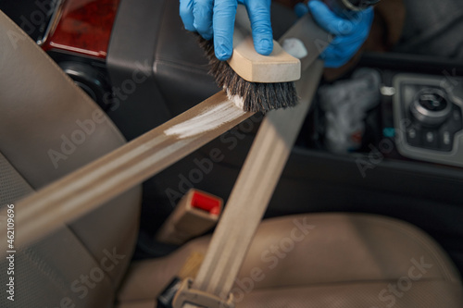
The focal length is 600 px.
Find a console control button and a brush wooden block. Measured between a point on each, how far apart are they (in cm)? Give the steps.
Console control button: pixel (431, 106), depth ≈ 76.9 cm
Brush wooden block: pixel (264, 64), depth ≈ 54.4 cm
Offset in the image plane ≈ 22.7 cm
Depth offset = 76.9 − 54.4 = 22.5 cm
Total distance = √(offset in the image plane² + depth offset²) = √(22.7² + 22.5²) = 32.0 cm
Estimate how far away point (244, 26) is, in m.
0.61
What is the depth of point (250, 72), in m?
0.55
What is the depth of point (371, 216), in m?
0.78
